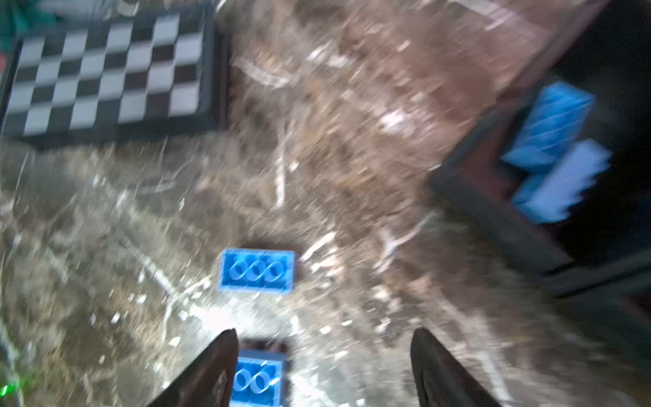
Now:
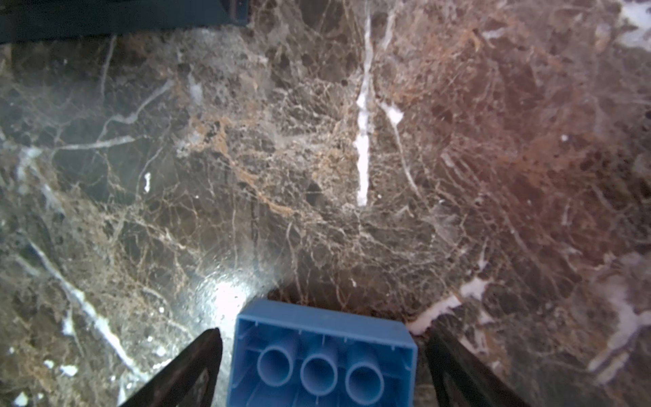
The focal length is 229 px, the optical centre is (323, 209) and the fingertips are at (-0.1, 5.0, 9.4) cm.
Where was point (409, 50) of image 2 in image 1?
[299, 137]
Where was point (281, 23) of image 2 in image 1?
[244, 128]
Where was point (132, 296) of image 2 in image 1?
[175, 257]
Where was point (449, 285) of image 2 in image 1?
[319, 237]
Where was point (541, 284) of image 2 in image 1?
[356, 232]
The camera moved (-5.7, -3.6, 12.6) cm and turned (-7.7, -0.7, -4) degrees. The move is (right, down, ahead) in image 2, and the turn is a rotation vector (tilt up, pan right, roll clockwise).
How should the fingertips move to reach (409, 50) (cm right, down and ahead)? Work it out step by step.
Same point in image 1: (299, 137)
Lens distortion: small
Corrected for the turn = (299, 137) rotated by (7.7, 0.7, 4) degrees = (307, 100)
Parallax in x = 307 − 409 = -102 px
Pixels from centre = 307 − 323 = -16 px
Depth = (focal length × move right − pixels from centre × move ahead) ÷ parallax = (229 × (-5.7) − (-16) × 12.6) ÷ (-102) = (-1305.3 − (-201.6)) ÷ (-102) = -1103.7 ÷ (-102) = 10.8 cm
Right of the camera ≈ 4.1 cm
Down from the camera ≈ -7.0 cm
From the fingertips = (right, down, depth) − fingertips = (4.1, -7.0, 10.8) − (-0.1, 5.0, 9.4) = (4.2, -12.0, 1.4) cm
Would closing now pinch that exact spot? no
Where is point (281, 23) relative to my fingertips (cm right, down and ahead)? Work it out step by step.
Same point in image 1: (244, 128)
Lens distortion: small
Corrected for the turn = (244, 128) rotated by (7.7, 0.7, 4) degrees = (250, 86)
Parallax in y = 86 − 23 = 63 px
Pixels from centre = 86 − 209 = -123 px
Depth = (focal length × move down − pixels from centre × move ahead) ÷ parallax = (229 × (-3.6) − (-123) × 12.6) ÷ 63 = (-824.4 − (-1549.8)) ÷ 63 = 725.4 ÷ 63 = 11.5 cm
Right of the camera ≈ -2.1 cm
Down from the camera ≈ -8.8 cm
From the fingertips = (right, down, depth) − fingertips = (-2.1, -8.8, 11.5) − (-0.1, 5.0, 9.4) = (-2.0, -13.8, 2.1) cm
Would closing now pinch that exact spot? no
